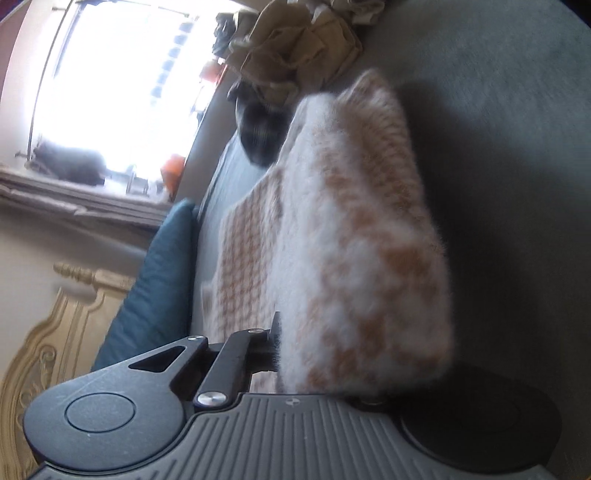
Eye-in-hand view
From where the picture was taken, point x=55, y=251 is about 1.34 meters away.
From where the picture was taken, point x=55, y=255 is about 1.32 meters away.
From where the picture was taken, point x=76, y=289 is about 1.25 meters away.
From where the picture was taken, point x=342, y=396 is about 0.06 meters away.
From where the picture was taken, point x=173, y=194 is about 1.79 meters away.
